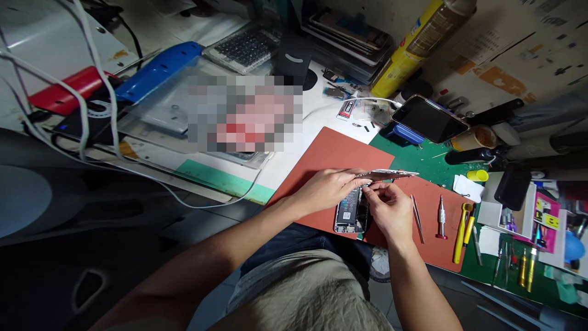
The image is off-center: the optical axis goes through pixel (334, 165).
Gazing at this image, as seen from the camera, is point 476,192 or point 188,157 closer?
point 188,157

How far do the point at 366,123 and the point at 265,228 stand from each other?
34.3 cm

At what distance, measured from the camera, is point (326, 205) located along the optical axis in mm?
227

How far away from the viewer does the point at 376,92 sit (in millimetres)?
365

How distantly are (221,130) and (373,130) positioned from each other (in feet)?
1.01

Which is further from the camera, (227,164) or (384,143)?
(384,143)

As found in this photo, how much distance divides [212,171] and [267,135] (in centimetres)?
12.9

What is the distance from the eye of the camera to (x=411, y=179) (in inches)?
13.83

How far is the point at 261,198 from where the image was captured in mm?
269

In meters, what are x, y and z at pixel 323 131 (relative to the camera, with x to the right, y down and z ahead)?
(-0.024, -0.098, 0.317)

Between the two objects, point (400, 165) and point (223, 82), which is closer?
point (223, 82)

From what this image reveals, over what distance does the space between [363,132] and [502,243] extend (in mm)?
538

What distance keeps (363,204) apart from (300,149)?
0.20m

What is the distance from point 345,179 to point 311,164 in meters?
0.10

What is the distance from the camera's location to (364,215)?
0.30 metres

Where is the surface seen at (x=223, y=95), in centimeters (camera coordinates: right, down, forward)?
(-18.6, -15.6, 24.5)

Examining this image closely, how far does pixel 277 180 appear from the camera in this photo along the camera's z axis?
0.28 meters

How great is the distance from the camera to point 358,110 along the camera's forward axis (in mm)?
354

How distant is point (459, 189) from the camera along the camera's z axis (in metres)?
0.38

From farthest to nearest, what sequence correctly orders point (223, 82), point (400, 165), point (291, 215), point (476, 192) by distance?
point (476, 192) → point (400, 165) → point (223, 82) → point (291, 215)

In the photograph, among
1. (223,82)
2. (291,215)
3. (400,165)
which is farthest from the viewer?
(400,165)

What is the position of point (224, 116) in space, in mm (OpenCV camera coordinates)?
(-185, -109, 245)

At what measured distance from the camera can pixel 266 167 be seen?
276 millimetres
